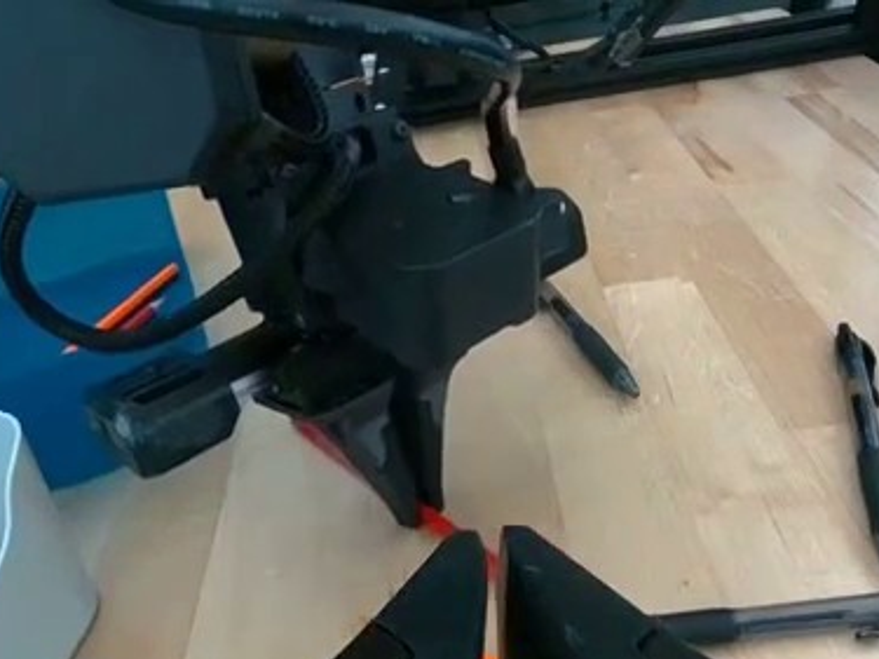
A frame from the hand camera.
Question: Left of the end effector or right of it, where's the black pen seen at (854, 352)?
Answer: Right

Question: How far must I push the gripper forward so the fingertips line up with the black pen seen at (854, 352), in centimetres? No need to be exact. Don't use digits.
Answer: Twenty-two centimetres

